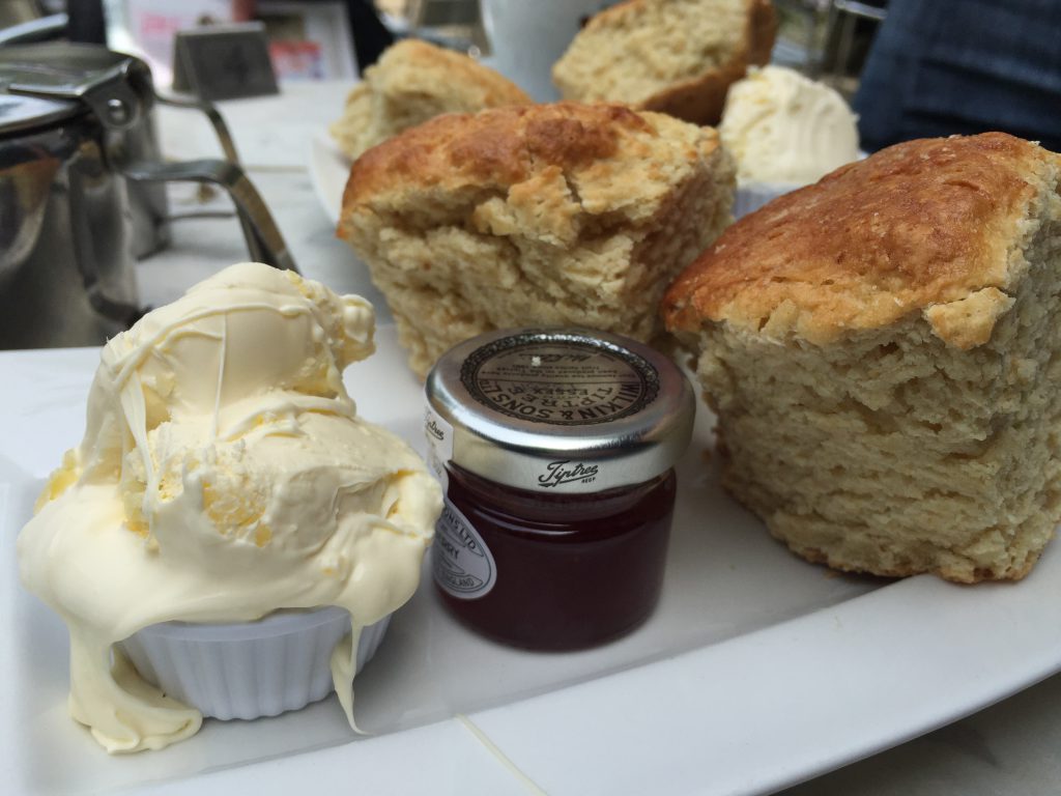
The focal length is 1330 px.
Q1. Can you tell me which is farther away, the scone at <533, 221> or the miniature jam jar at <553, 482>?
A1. The scone

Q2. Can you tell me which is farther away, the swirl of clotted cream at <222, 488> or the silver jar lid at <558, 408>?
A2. The silver jar lid

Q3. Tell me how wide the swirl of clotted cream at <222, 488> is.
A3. 7.8 centimeters

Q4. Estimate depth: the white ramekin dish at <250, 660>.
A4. 20.6 centimeters

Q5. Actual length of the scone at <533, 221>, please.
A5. 7.9 centimeters

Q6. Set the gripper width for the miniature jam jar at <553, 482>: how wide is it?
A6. 4.1 centimeters

